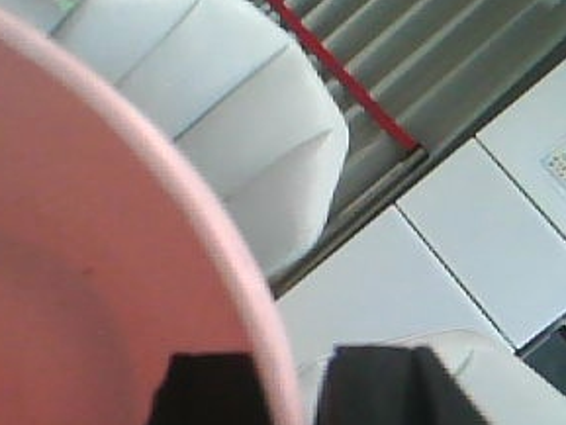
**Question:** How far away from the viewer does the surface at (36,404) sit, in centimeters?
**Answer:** The camera is 16.1 centimeters from the surface at (36,404).

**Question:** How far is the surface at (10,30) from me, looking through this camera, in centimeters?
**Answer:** 11.3 centimeters from the camera.

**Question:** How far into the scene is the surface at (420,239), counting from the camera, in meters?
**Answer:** Depth: 2.996 meters.

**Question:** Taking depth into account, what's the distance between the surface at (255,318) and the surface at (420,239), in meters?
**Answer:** Best guess: 2.927 meters.

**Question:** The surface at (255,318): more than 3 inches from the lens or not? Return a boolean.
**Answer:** True

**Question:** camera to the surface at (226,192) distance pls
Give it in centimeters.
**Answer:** 146.0 centimeters or so.

